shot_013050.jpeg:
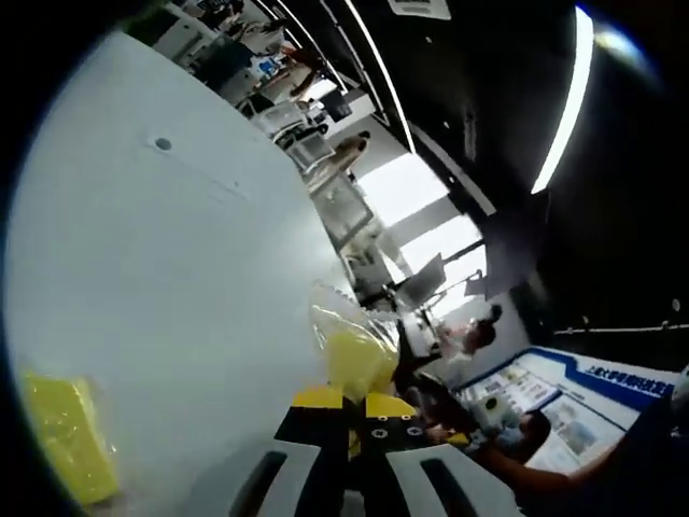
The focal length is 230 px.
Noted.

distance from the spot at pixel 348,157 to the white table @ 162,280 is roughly 292.3 centimetres
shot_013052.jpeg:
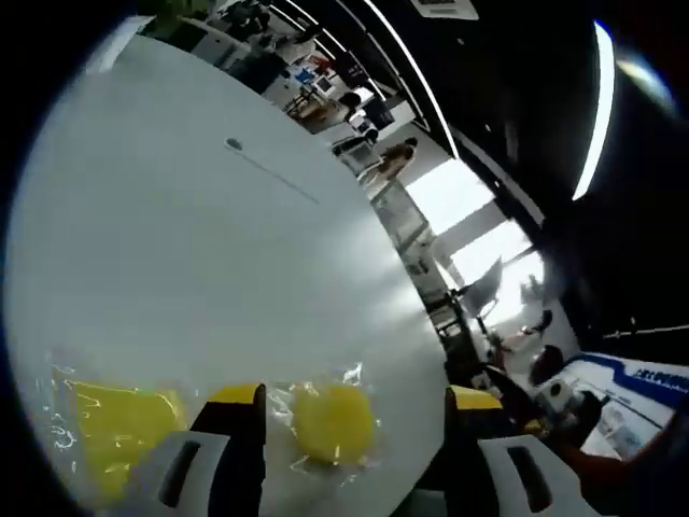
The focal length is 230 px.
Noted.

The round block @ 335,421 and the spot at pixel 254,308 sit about 13.9 centimetres from each other.
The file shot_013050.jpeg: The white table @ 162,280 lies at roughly 18.7 centimetres from the camera.
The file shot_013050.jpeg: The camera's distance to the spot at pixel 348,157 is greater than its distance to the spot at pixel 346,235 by 127.9 centimetres.
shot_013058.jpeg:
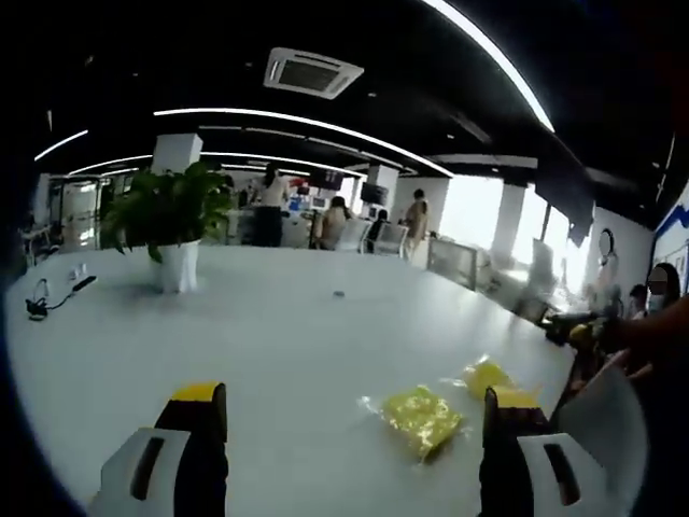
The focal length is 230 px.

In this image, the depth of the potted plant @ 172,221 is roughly 36.8 centimetres.
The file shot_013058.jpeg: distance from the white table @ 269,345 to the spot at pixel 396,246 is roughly 280.8 centimetres
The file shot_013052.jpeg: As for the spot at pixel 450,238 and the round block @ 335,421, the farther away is the spot at pixel 450,238.
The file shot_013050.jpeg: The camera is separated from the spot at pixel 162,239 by 20.4 centimetres.
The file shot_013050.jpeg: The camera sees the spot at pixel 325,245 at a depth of 77.5 centimetres.
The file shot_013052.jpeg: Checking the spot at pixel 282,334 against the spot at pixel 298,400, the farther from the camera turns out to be the spot at pixel 282,334.
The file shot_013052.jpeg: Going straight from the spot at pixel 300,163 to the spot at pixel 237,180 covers 34.0 centimetres.
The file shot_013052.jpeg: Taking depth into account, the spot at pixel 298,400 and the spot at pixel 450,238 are 379.0 centimetres apart.
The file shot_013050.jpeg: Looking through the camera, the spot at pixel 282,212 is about 58.4 centimetres away.
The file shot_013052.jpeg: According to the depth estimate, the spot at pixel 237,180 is 30.4 centimetres from the camera.
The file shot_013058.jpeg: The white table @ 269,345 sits 35.8 centimetres from the camera.
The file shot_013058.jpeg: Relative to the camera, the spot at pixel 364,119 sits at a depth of 322.1 centimetres.
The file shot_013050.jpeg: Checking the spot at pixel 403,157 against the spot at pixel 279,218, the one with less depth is the spot at pixel 279,218.
